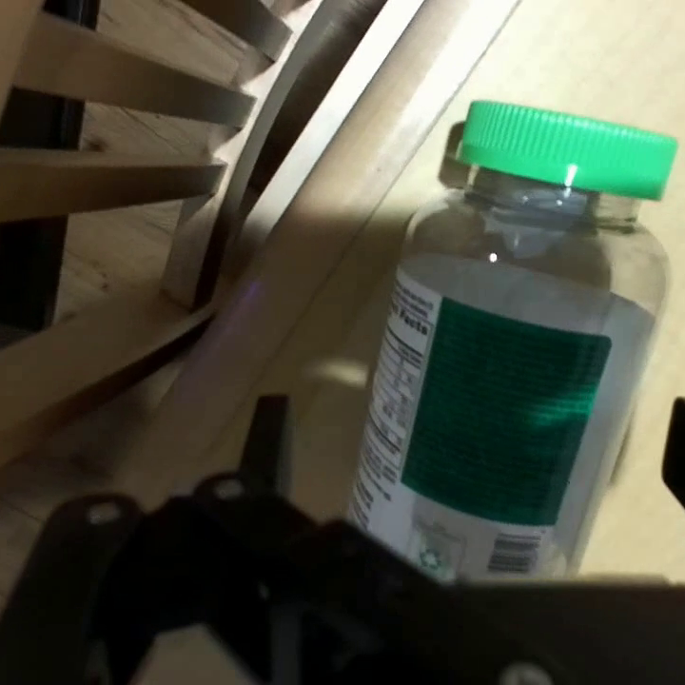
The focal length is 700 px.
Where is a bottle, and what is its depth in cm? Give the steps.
Location: (529, 291)
Opposite edges: (388, 318), (639, 378)
Span in pixels = sqrt((639 - 388)**2 + (378 - 318)**2) = 258 px
Actual span ~ 7.2 cm
Depth = focal length * actual span / span in pixels = 700 * 7.2 / 258 = 19.5 cm
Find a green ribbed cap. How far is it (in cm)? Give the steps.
Location: (558, 148)
Opposite edges: (464, 129), (670, 170)
Span in pixels = sqrt((670 - 464)**2 + (170 - 129)**2) = 210 px
Actual span ~ 5.5 cm
Depth = focal length * actual span / span in pixels = 700 * 5.5 / 210 = 18.3 cm
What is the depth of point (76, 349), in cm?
36.6
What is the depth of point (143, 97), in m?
0.30
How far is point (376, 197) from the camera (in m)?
0.26
